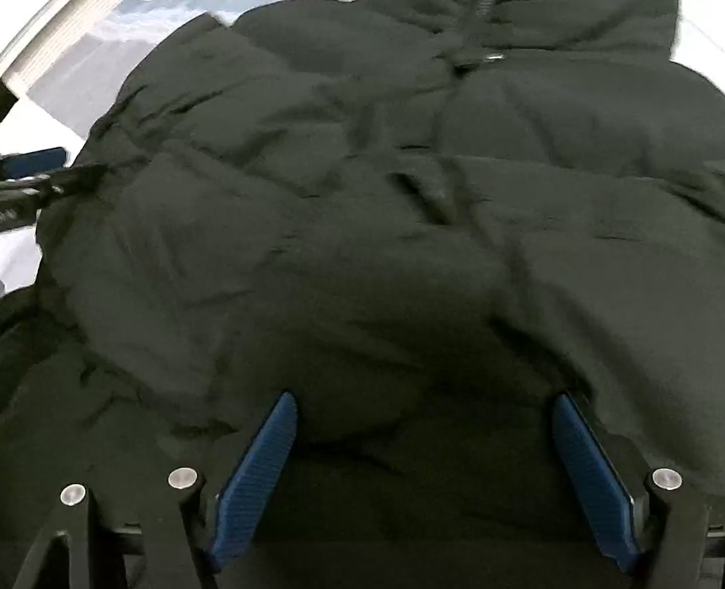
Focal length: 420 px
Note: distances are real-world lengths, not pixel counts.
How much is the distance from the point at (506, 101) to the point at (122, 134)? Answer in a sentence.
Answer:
They're about 25.0 cm apart.
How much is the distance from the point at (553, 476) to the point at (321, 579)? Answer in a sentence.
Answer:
They're about 7.6 cm apart.
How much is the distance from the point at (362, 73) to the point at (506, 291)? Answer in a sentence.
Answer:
They're about 19.2 cm apart.
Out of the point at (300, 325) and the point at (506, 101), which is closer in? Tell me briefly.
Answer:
Going with the point at (300, 325).
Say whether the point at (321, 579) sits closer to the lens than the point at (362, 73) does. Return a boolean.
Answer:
true
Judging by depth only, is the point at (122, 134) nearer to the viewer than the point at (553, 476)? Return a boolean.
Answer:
false
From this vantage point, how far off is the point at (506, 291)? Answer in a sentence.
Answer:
I'd estimate 11.6 cm.
